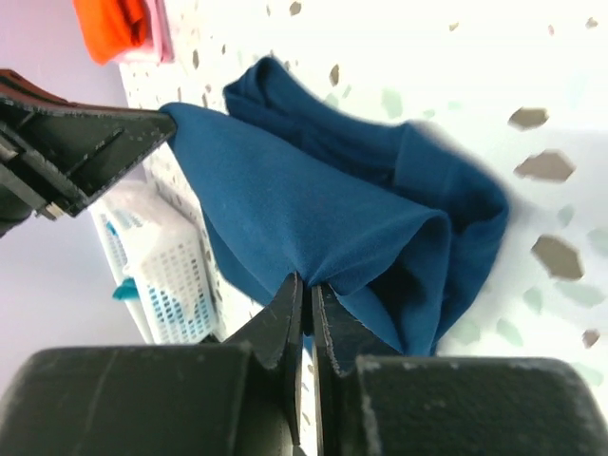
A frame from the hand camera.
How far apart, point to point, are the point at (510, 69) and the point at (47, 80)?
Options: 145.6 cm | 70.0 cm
70.0 cm
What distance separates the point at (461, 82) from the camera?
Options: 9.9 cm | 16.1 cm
16.1 cm
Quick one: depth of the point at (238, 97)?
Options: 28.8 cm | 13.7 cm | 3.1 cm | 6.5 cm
28.8 cm
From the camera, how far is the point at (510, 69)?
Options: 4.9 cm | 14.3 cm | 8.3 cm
14.3 cm
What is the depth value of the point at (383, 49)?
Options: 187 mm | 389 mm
187 mm
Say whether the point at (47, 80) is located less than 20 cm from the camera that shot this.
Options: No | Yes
No
